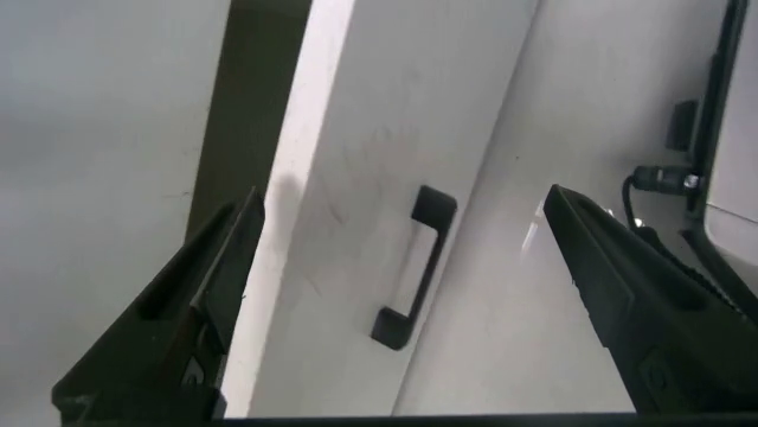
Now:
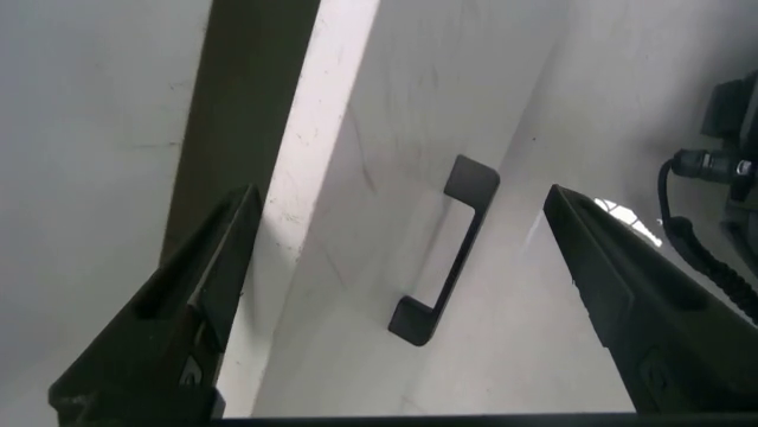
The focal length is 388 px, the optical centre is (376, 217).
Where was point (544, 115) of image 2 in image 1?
[524, 134]
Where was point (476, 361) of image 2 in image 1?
[471, 368]
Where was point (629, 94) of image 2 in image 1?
[600, 112]
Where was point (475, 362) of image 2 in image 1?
[470, 369]
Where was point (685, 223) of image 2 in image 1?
[650, 232]
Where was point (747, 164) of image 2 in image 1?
[694, 178]
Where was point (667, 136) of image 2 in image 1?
[636, 150]
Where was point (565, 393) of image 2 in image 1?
[556, 396]
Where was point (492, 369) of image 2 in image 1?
[486, 375]
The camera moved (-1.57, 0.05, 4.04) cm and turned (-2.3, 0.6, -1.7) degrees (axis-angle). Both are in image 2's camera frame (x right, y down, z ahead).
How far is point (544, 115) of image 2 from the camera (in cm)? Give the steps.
In image 1: (524, 134)
Lens distortion: small
With the camera's turn undone = (524, 134) rotated by (2.3, -0.6, 1.7) degrees = (523, 122)
Shift in x = 523 - 544 = -21 px
Pixels from centre = 523 - 376 = 147 px
Depth = (focal length · move right - pixels from centre · move ahead) / shift = (388 · (-1.57) - 147 · 4.04) / (-21) = (-609.16 - 593.88) / (-21) = -1203.04 / (-21) = 57.3 cm
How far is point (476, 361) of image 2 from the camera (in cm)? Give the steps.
In image 1: (471, 368)
Lens distortion: small
With the camera's turn undone = (471, 368) rotated by (2.3, -0.6, 1.7) degrees = (461, 353)
Shift in x = 461 - 476 = -15 px
Pixels from centre = 461 - 376 = 85 px
Depth = (focal length · move right - pixels from centre · move ahead) / shift = (388 · (-1.57) - 85 · 4.04) / (-15) = (-609.16 - 343.4) / (-15) = -952.56 / (-15) = 63.5 cm
